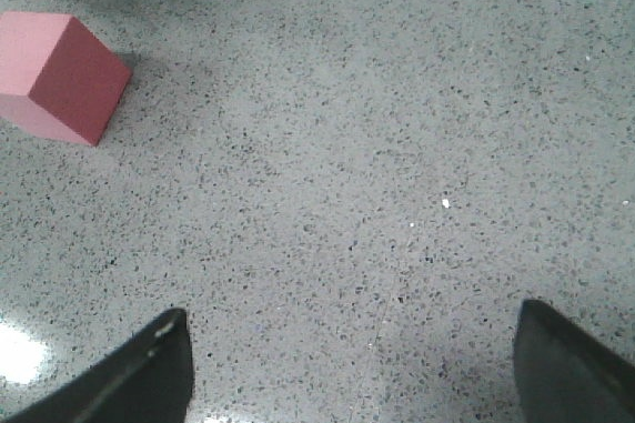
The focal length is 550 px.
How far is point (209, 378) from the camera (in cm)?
27.9
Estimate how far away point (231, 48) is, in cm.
36.9
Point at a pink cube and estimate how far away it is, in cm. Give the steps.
Position in the image: (62, 83)
Edges: (60, 139), (67, 14)
Span in pixels = sqrt((67 - 60)**2 + (139 - 14)**2) = 125 px
Physical span ~ 8.1 cm
Depth = focal length * physical span / span in pixels = 550 * 8.1 / 125 = 35.6 cm
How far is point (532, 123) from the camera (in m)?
0.291
